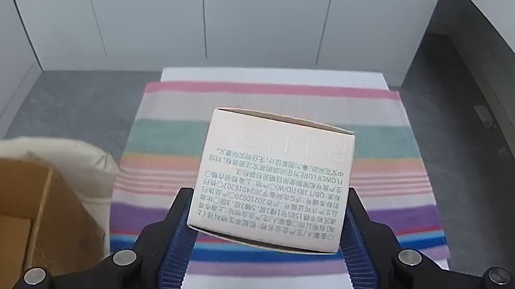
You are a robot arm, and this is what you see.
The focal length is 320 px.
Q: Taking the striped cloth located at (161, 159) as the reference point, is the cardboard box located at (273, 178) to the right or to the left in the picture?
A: right
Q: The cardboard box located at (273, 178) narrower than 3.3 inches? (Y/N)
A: Y
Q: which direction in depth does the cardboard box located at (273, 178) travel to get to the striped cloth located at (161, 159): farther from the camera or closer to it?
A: farther
